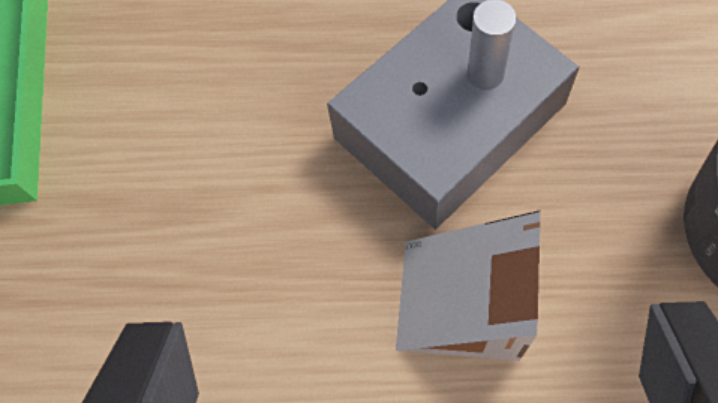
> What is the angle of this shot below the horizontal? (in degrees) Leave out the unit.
67
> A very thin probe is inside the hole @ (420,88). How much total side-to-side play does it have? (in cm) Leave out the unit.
0.7
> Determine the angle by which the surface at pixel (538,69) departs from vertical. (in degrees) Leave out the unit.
90
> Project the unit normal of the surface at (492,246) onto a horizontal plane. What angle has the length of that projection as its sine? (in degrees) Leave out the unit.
42
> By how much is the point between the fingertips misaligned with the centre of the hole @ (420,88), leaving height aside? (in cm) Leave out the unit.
14.3
